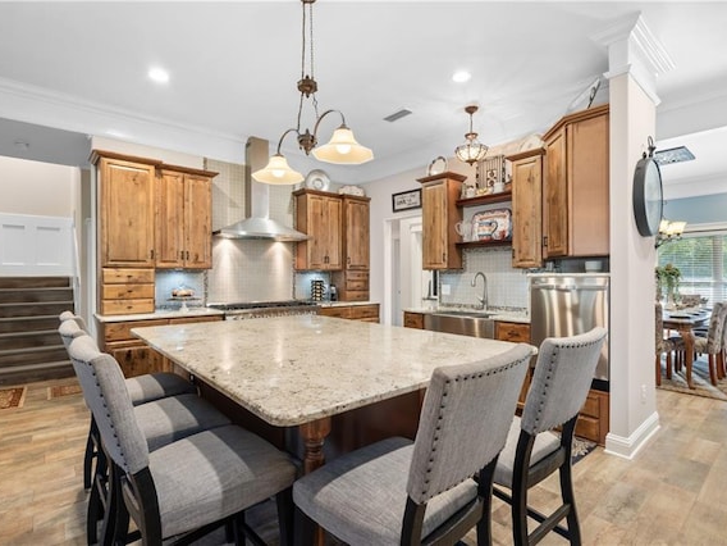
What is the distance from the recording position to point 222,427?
1.61 meters

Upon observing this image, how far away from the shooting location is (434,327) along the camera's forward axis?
4.22 meters

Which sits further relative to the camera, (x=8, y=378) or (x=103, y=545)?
(x=8, y=378)

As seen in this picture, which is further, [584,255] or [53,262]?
[53,262]

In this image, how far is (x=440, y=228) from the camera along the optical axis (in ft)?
14.8

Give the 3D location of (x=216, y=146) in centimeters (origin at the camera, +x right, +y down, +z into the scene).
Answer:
(-176, -151, 483)

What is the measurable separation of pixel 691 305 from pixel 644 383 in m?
4.08

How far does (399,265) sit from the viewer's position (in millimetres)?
6630

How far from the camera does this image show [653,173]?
287cm

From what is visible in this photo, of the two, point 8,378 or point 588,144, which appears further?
point 8,378

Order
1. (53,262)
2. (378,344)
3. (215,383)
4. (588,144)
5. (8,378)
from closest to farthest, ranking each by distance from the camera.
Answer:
(215,383), (378,344), (588,144), (8,378), (53,262)

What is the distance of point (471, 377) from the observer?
3.02 feet

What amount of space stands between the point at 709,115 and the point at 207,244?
5008 mm

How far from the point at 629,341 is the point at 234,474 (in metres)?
2.63

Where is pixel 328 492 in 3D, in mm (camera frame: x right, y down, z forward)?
(-98, 617, 1125)

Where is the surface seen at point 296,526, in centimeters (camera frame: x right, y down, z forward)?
(-21, 81, 128)

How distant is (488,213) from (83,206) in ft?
18.6

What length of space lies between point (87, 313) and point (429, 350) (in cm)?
594

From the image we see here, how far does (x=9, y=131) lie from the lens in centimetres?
383

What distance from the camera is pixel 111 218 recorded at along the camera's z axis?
3946 millimetres

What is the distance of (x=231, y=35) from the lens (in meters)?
2.82

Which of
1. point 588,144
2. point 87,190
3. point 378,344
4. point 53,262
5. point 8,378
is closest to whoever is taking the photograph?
point 378,344

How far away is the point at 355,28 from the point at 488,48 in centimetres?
100
